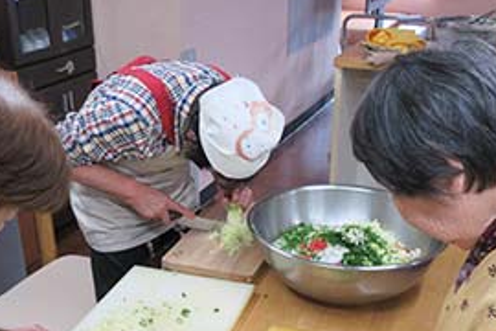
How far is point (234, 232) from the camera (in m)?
1.647
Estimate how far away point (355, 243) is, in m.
1.517
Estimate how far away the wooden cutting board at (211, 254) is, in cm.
158.8
